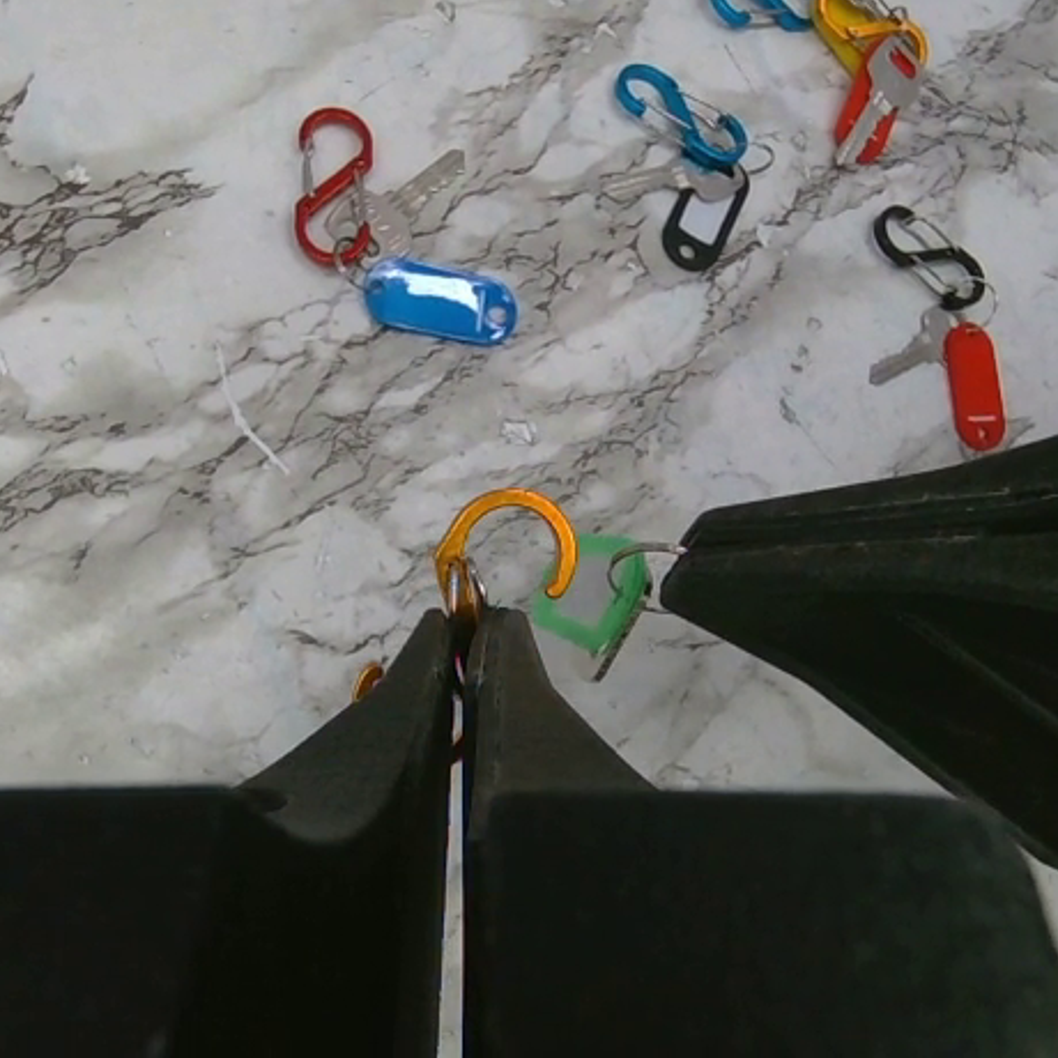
<question>If the image were flipped only top to bottom, which side of the red clip would the red key @ <971, 380> be on, right or left?</question>
<answer>right</answer>
<question>Moving a pointer leftward across the image, is the red key @ <971, 380> reached after the red clip?</question>
<answer>no</answer>
